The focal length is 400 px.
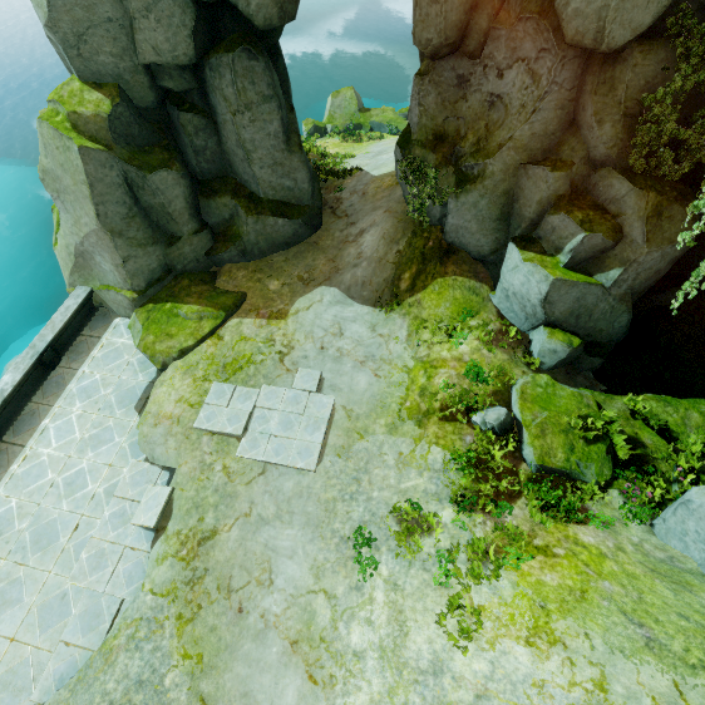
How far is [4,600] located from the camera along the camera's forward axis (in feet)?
34.5

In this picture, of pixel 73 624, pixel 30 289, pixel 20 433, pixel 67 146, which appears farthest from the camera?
pixel 30 289

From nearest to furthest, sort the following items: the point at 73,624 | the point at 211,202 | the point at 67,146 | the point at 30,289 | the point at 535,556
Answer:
the point at 535,556
the point at 73,624
the point at 67,146
the point at 211,202
the point at 30,289

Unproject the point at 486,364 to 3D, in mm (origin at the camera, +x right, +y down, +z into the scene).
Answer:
(3925, 332, 11888)

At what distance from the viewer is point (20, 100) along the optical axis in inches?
2764

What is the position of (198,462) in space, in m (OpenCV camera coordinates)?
(-4.48, 3.18, 11.72)

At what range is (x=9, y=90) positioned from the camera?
70.9 meters

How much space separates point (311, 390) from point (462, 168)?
8164 millimetres

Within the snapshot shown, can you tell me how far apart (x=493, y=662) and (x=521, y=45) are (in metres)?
13.5

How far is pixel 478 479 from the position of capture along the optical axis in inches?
415

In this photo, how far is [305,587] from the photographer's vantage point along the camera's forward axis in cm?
978

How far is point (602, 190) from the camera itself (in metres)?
10.1

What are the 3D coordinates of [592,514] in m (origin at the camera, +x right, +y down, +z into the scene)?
(5.55, 3.74, 9.50)

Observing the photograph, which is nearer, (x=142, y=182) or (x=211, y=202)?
(x=142, y=182)

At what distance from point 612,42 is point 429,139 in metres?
4.89

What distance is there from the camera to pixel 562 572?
7932 mm

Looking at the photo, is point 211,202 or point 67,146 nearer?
point 67,146

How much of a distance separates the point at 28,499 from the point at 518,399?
14.6 m

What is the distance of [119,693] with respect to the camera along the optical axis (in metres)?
8.93

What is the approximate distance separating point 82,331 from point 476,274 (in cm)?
1497

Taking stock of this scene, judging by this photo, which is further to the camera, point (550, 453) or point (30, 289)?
point (30, 289)

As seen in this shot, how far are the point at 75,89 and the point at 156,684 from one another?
17.0 metres

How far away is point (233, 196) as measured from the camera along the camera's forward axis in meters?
15.7
